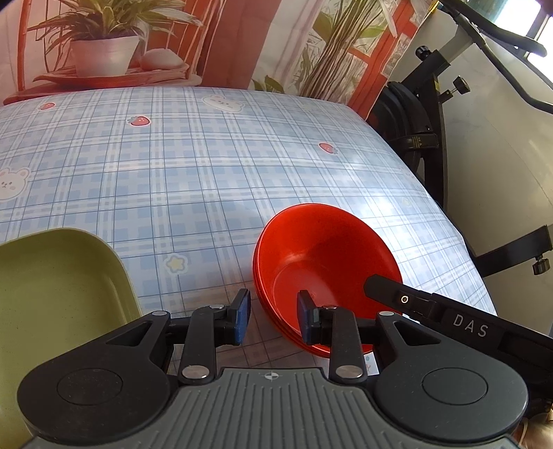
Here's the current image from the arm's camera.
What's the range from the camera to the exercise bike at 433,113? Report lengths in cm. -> 60.8
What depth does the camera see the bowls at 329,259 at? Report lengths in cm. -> 21.4
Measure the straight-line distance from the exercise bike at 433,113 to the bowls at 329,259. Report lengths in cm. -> 67.2
